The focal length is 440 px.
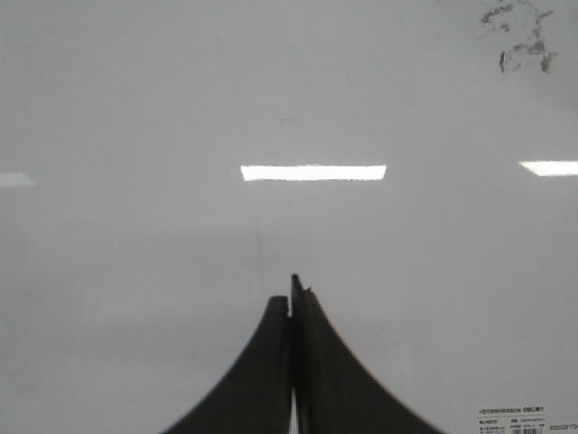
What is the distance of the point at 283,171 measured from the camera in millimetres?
313

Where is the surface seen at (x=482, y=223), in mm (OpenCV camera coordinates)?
(139, 12, 316)

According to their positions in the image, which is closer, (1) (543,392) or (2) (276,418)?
(2) (276,418)

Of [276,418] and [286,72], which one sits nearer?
[276,418]

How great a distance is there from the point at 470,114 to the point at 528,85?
4.6cm

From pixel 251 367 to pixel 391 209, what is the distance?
24.9 cm

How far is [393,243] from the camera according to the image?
31.4 centimetres

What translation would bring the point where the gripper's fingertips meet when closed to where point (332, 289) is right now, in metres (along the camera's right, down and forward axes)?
(0.030, 0.027, 0.197)

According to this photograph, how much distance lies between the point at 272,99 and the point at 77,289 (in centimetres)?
18.9

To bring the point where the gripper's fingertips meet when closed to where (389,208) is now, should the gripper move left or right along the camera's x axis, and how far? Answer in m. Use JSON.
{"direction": "right", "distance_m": 0.070}

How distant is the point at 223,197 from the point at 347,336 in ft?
0.430

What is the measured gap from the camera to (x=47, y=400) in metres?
0.311

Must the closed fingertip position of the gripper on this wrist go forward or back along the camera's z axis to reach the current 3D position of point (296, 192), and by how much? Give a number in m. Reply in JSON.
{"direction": "forward", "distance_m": 0.196}

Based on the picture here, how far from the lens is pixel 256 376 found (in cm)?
7.7

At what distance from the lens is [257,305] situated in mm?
313

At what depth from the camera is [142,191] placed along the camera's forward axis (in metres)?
0.311

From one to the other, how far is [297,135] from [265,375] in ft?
0.820

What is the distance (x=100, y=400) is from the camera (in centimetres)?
31.2

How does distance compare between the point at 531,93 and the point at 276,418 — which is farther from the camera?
the point at 531,93

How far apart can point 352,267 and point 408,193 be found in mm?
65

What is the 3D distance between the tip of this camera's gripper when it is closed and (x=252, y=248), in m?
0.197

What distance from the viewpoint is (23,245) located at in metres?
0.310

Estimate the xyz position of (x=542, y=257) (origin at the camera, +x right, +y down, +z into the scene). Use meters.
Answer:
(0.181, 0.036, 0.318)

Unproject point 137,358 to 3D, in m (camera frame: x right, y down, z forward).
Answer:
(-0.103, 0.106, 0.312)

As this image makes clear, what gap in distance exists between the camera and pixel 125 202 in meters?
0.311
